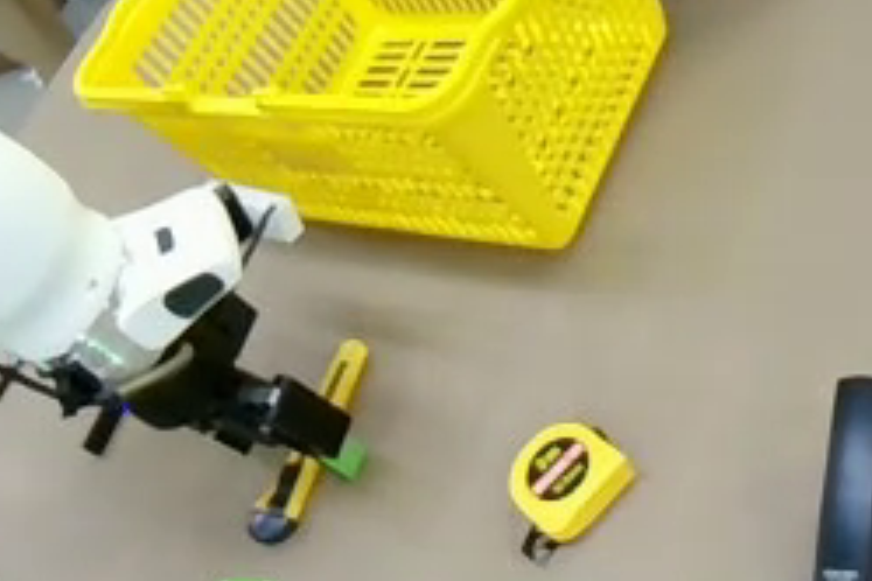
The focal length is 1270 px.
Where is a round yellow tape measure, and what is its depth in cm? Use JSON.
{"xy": [569, 474], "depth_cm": 67.8}
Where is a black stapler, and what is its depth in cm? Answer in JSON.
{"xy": [863, 505], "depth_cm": 57.4}
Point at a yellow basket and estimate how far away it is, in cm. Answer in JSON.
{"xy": [393, 22], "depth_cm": 100.2}
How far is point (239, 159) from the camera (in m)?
0.836
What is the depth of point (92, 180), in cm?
108.0
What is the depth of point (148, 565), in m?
0.788
